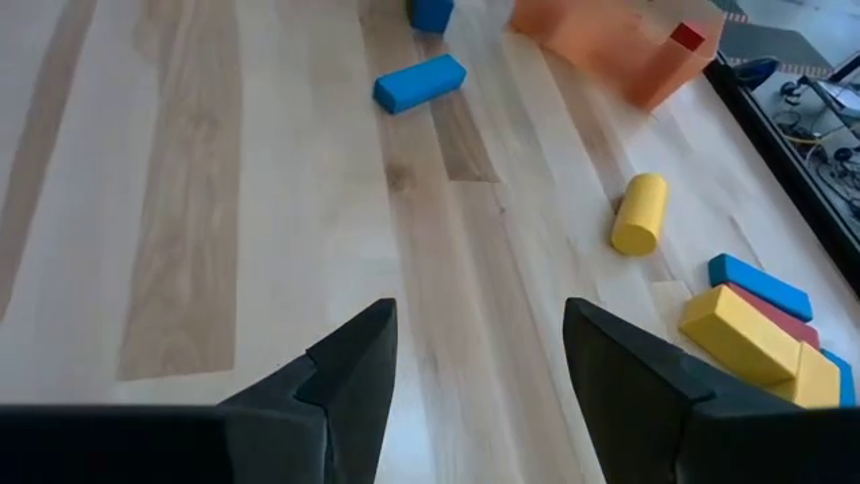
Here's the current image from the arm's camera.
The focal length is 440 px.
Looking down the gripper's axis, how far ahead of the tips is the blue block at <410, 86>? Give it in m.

0.239 m

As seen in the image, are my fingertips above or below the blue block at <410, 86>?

below

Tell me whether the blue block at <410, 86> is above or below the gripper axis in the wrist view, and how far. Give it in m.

up by 0.052 m

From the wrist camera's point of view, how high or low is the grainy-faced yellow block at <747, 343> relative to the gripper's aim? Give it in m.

down by 0.096 m

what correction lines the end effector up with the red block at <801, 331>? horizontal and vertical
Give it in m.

right by 0.249 m, down by 0.110 m

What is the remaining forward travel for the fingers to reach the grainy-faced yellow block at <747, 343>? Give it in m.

0.134 m

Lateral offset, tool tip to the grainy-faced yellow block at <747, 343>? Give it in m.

right by 0.183 m

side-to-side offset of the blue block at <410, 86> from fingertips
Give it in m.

left by 0.030 m

